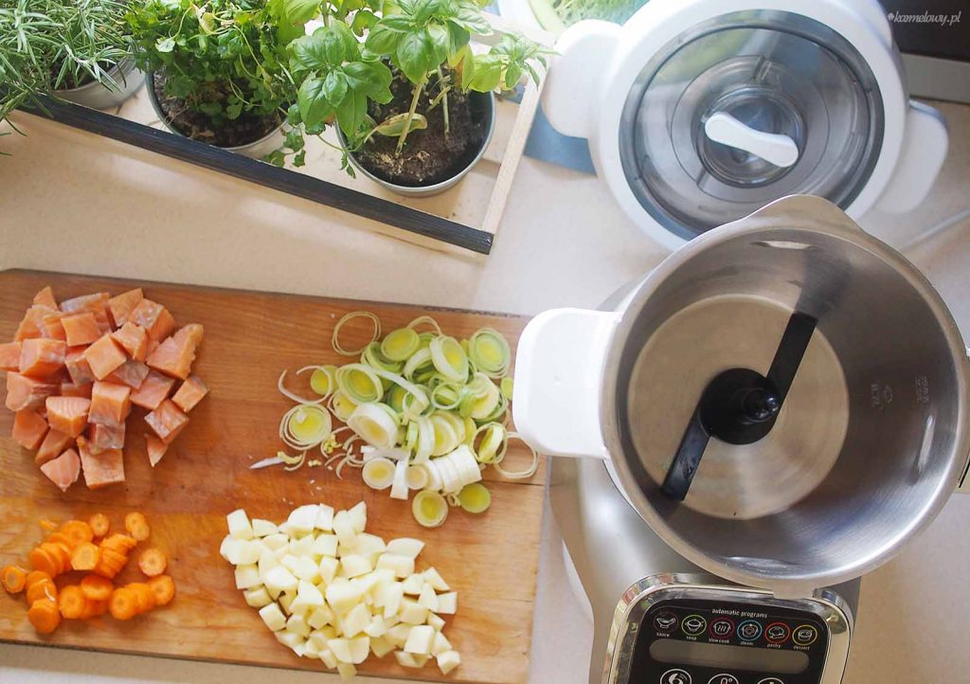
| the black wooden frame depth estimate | 90cm |
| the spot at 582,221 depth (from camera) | 98cm |
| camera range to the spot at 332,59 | 77cm |
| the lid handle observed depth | 81cm |
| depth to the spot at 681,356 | 85cm |
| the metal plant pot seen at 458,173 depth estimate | 91cm |
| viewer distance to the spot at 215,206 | 98cm |
